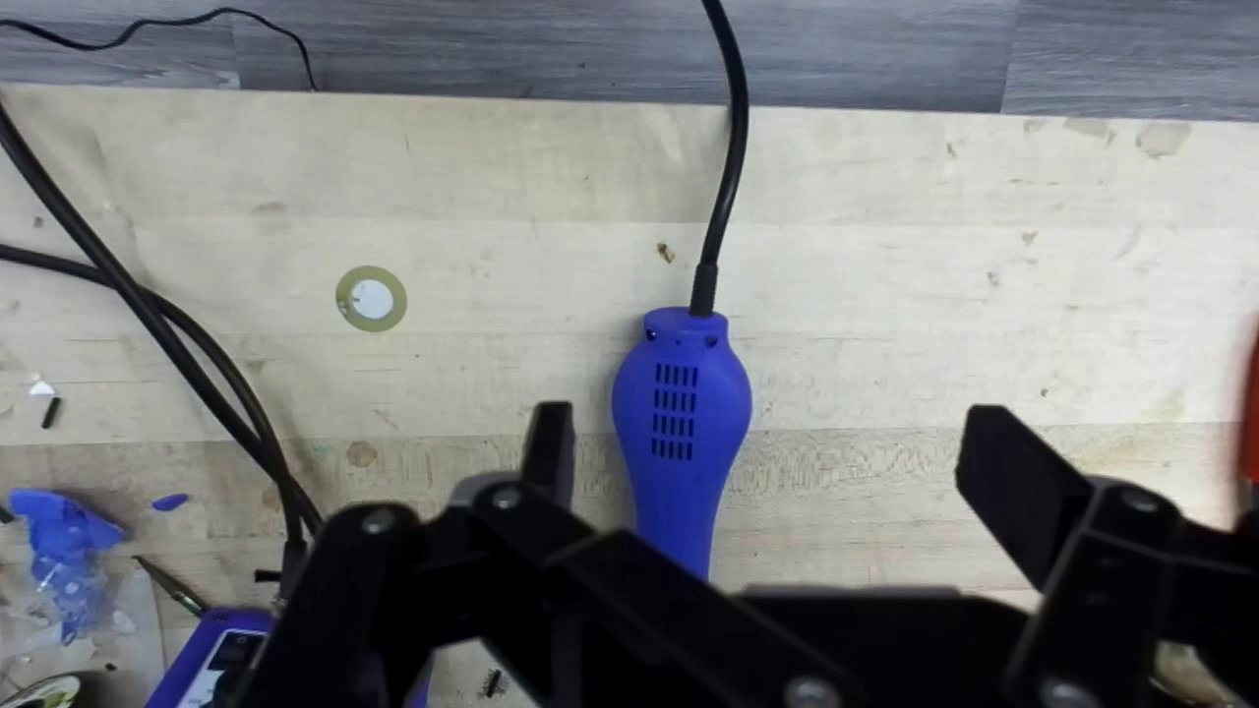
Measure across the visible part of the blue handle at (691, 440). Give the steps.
Actual span ≈ 5.0 cm
Edges: (614, 419), (736, 453)
Span in pixels = √((736 − 614)² + (453 − 419)²) = 127 px
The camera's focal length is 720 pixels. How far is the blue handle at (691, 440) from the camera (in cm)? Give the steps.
Distance = focal length × actual span / span in pixels = 720 × 5.0 / 127 = 28.3 cm
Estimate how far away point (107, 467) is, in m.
0.297
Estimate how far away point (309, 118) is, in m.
0.263
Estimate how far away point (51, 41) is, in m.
1.099
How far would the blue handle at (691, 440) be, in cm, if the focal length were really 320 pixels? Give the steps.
Distance = focal length × actual span / span in pixels = 320 × 5.0 / 127 = 12.6 cm
